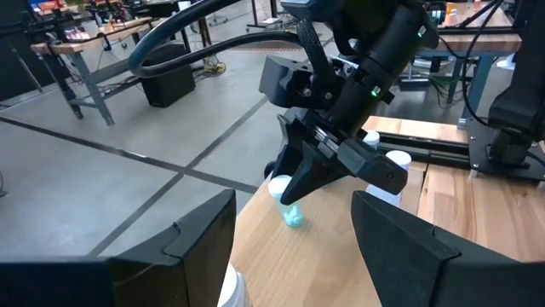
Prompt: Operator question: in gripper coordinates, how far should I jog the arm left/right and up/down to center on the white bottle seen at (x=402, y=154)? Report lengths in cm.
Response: right 13.3 centimeters / down 4.9 centimeters

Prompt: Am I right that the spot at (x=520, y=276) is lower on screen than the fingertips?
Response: yes

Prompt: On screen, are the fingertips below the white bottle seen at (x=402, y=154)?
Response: yes

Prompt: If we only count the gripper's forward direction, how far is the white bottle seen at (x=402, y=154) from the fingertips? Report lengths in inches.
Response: 7.6 inches

